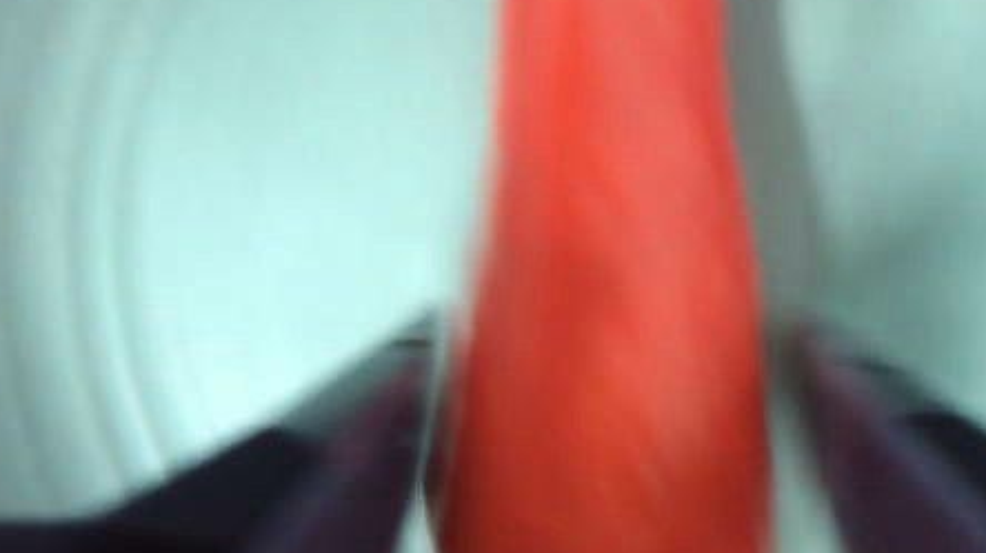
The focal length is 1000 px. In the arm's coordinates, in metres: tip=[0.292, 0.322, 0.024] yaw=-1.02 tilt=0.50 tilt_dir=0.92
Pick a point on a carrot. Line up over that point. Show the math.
Carrot: pixel (605, 165)
Going straight down, the gripper lands at: (620, 334)
Gap right in the image ≈ 0.002 m
Gap up in the image ≈ 0.021 m
Image right, in the arm's axes = (cos(yaw), sin(yaw)) = (cos(-1.02), sin(-1.02)) = (0.523, -0.852)
Image up, in the arm's axes = (-sin(yaw), cos(yaw)) = (0.852, 0.523)
Move = gap right × image right + gap up × image up = 0.002 × (0.523, -0.852) + 0.021 × (0.852, 0.523) = (0.019, 0.009) m
Target = tip + move = (0.292, 0.322) + (0.019, 0.009) = (0.311, 0.331) m
Distance to move = √(0.019² + 0.009²) = 0.021 m
Lined up before the move (within 0.02 m)? 0.021 ≥ 0.02, so no
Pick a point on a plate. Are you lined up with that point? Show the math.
Plate: pixel (161, 56)
Going straight down, the gripper lands at: (620, 334)
Gap right in the image ≈ -0.079 m
Gap up in the image ≈ 0.041 m
Image right, in the arm's axes = (cos(yaw), sin(yaw)) = (cos(-1.02), sin(-1.02)) = (0.523, -0.852)
Image up, in the arm's axes = (-sin(yaw), cos(yaw)) = (0.852, 0.523)
Move = gap right × image right + gap up × image up = -0.079 × (0.523, -0.852) + 0.041 × (0.852, 0.523) = (-0.006, 0.089) m
Target = tip + move = (0.292, 0.322) + (-0.006, 0.089) = (0.286, 0.411) m
Distance to move = √((-0.006)² + 0.089²) = 0.089 m
Lined up (within 0.02 m)? 0.089 ≥ 0.02, so no
